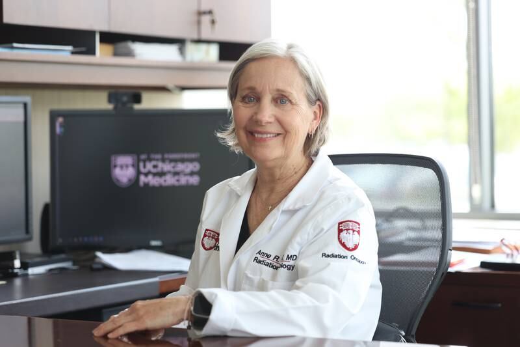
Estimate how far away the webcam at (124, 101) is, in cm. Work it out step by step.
Edges: (107, 100), (142, 99)
Actual span ≈ 12.3 cm
Span in the image = √((142 - 107)² + (100 - 99)²) = 35 px
Focal length ≈ 740 px
Depth = focal length × actual span / span in the image = 740 × 12.3 / 35 = 260.1 cm
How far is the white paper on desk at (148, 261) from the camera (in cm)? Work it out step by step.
Edges: (96, 258), (190, 261)
Actual span ≈ 31.1 cm
Span in the image = √((190 - 96)² + (261 - 258)²) = 94 px
Depth = focal length × actual span / span in the image = 740 × 31.1 / 94 = 244.8 cm
